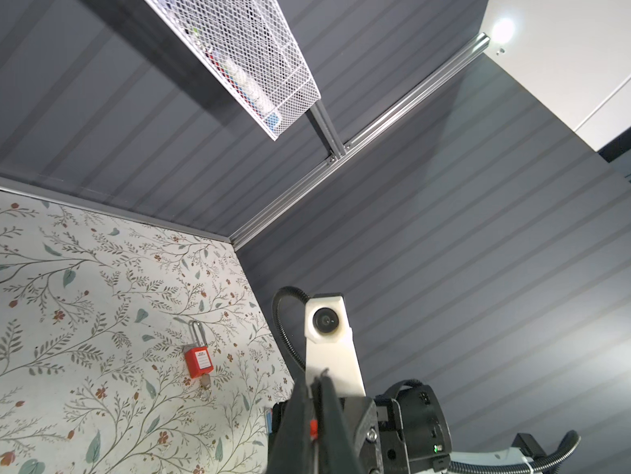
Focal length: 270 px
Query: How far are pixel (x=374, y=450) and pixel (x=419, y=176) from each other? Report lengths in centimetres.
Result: Just about 72.1cm.
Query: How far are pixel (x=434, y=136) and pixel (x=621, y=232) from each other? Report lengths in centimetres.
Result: Just about 46.0cm.
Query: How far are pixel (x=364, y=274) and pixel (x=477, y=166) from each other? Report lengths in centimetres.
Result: Just about 40.7cm.
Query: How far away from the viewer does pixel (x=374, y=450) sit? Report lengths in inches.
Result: Approximately 6.8in.
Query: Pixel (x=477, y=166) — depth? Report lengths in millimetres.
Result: Somewhere near 732mm.
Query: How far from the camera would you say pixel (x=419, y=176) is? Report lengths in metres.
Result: 0.780m.
